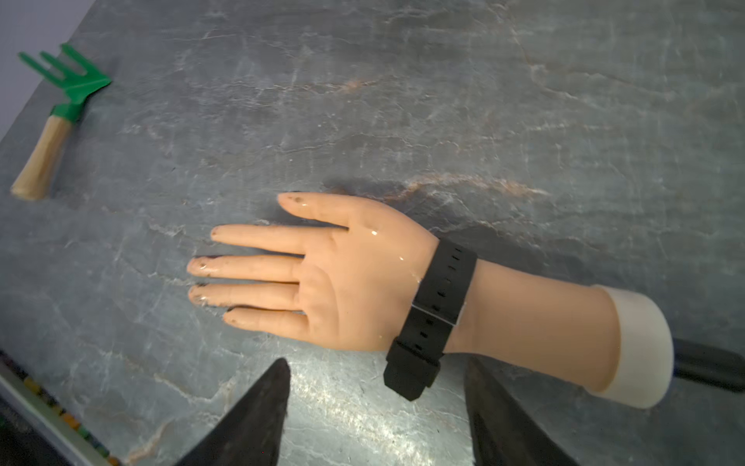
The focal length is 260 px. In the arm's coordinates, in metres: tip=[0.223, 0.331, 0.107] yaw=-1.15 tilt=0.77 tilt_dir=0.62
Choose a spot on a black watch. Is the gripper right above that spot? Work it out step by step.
Black watch: pixel (415, 353)
Where the gripper would land: (389, 358)
Error right in the image: about 0.012 m
Error up in the image: about 0.003 m
Image right, in the arm's axes = (cos(yaw), sin(yaw)) = (cos(-1.15), sin(-1.15)) = (0.408, -0.913)
Image up, in the arm's axes = (-sin(yaw), cos(yaw)) = (0.913, 0.408)
Move = error right * image right + error up * image up = 0.012 * (0.408, -0.913) + 0.003 * (0.913, 0.408) = (0.008, -0.010) m
New position = tip + move = (0.223, 0.331) + (0.008, -0.010) = (0.231, 0.321) m
Distance to move = sqrt(0.008^2 + (-0.010)^2) = 0.013 m
Lined up (within 0.02 m)? 0.013 < 0.02, so yes
